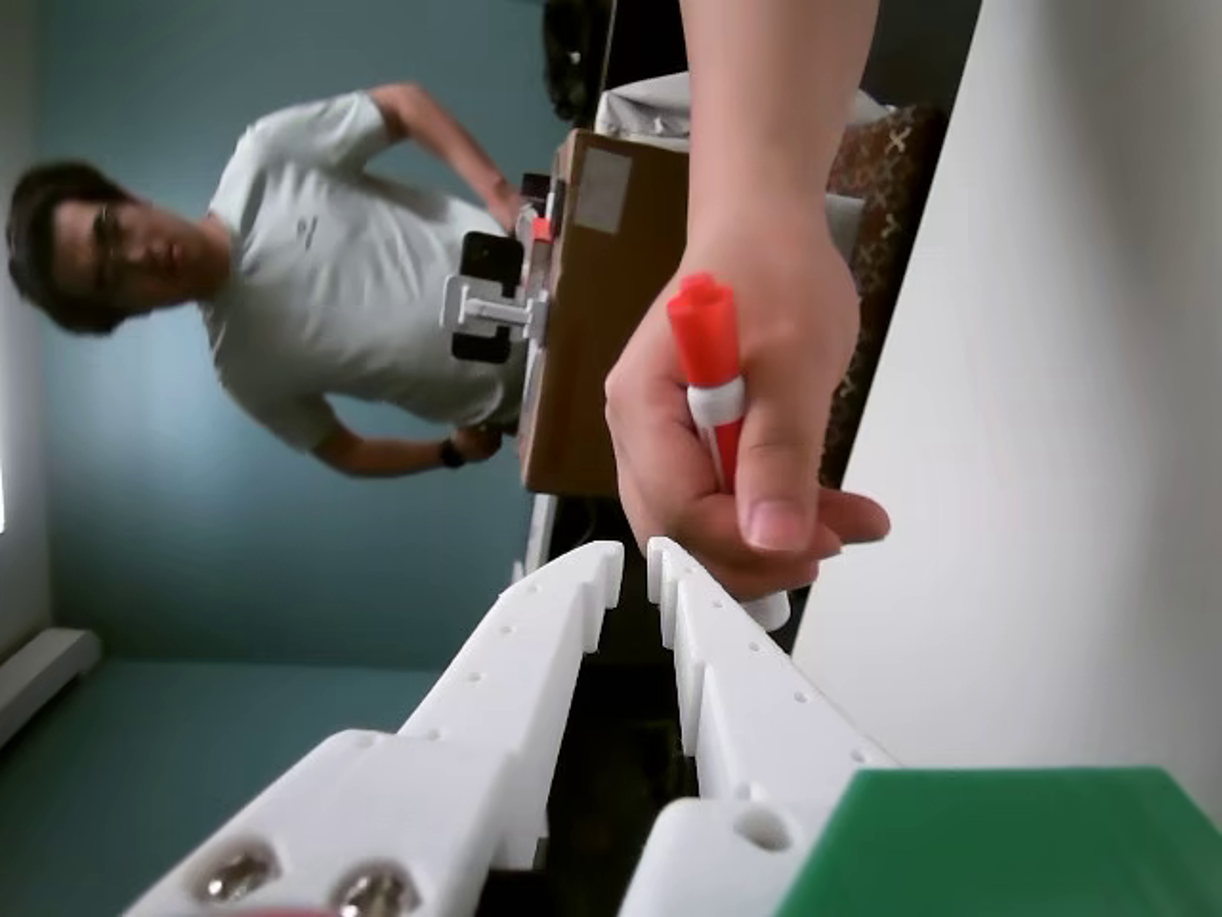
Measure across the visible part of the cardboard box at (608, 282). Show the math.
Real size ≈ 46.2 cm
Opposite edges: (581, 495), (627, 141)
Apparent size = √((627 − 581)² + (495 − 141)²) = 357 px
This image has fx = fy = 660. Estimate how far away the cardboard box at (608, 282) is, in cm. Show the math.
Distance = focal length × real size / apparent size = 660 × 46.2 / 357 = 85.4 cm
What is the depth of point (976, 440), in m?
0.398
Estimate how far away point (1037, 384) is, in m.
0.359
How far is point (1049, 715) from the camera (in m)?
0.320
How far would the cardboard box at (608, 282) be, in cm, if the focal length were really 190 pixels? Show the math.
Distance = focal length × real size / apparent size = 190 × 46.2 / 357 = 24.6 cm
